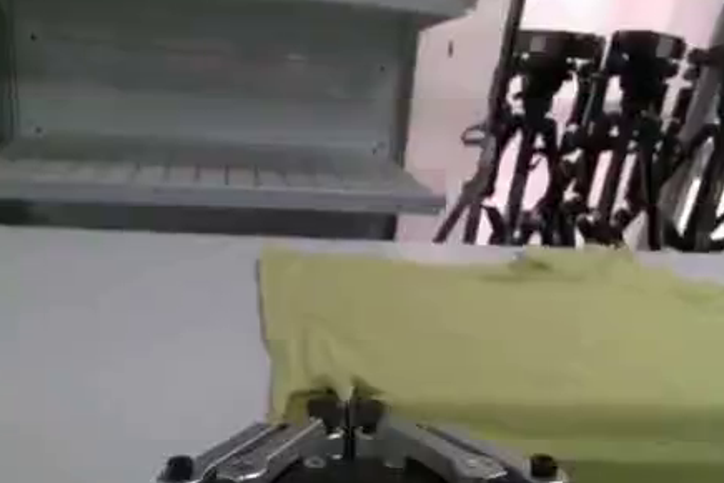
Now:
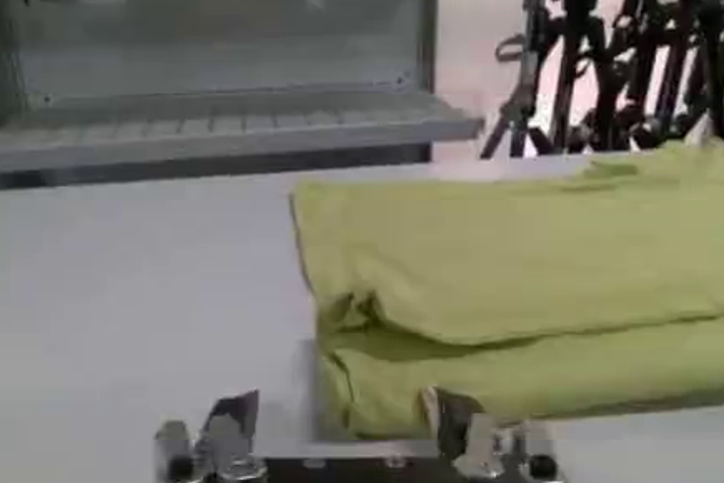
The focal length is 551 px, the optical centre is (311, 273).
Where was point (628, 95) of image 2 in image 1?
[574, 189]
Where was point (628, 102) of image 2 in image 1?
[574, 195]
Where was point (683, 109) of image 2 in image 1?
[623, 205]
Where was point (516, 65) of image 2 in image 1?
[478, 151]
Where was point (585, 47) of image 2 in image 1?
[539, 143]
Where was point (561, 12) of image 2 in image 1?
[520, 110]
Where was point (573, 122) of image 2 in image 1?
[525, 207]
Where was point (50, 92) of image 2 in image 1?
[42, 124]
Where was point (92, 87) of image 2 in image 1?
[85, 124]
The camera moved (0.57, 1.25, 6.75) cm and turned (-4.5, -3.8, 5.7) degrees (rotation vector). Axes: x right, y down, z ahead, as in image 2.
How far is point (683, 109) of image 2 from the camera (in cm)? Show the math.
Same point in image 1: (623, 205)
Lens distortion: small
Corrected for the turn = (623, 205) rotated by (4.5, 3.8, -5.7) degrees = (667, 122)
Parallax in x = 667 - 683 = -16 px
Pixels from centre = 667 - 311 = 356 px
Depth = (focal length * move right - pixels from centre * move ahead) / parallax = (551 * 0.57 - 356 * 6.75) / (-16) = (314.07 - 2403) / (-16) = -2088.93 / (-16) = 130.6 cm
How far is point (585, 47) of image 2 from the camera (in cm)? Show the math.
Same point in image 1: (539, 143)
Lens distortion: small
Corrected for the turn = (539, 143) rotated by (4.5, 3.8, -5.7) degrees = (572, 66)
Parallax in y = 66 - 47 = 19 px
Pixels from centre = 66 - 273 = -207 px
Depth = (focal length * move down - pixels from centre * move ahead) / parallax = (551 * 1.25 - (-207) * 6.75) / 19 = (688.75 - (-1397.25)) / 19 = 2086 / 19 = 109.8 cm
